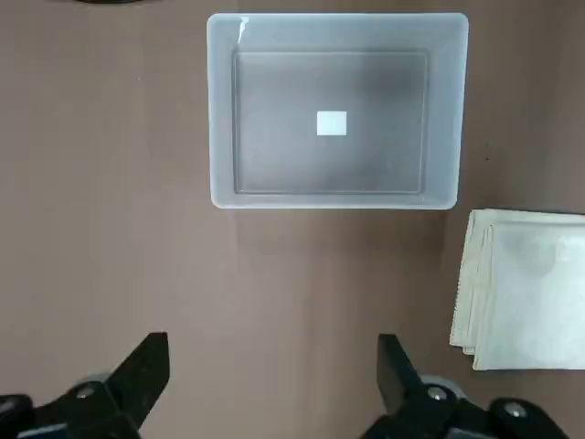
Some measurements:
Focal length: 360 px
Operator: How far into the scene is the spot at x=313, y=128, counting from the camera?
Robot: 55.2 centimetres
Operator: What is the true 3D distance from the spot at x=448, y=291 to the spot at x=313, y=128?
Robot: 34.4 centimetres
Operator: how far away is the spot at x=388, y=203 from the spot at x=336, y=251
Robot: 13.4 centimetres
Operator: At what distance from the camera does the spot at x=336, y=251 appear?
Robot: 57.7 centimetres
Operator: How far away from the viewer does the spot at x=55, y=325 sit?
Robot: 60.2 centimetres
